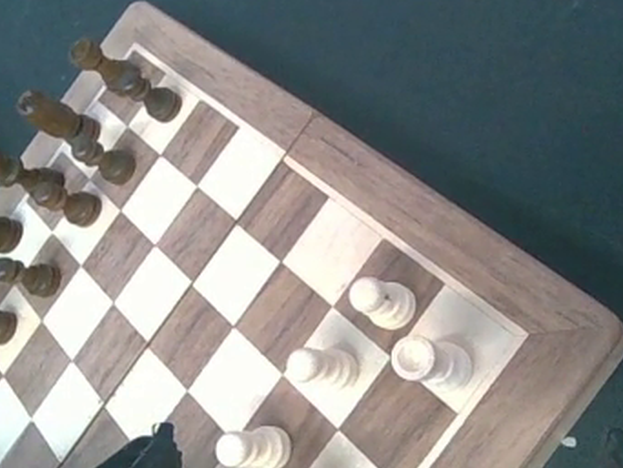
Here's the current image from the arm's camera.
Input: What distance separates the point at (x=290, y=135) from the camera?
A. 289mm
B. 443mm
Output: A.
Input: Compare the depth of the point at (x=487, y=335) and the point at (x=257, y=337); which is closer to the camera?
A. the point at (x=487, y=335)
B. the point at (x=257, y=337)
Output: A.
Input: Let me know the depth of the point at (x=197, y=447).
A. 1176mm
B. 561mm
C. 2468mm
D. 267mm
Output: D.
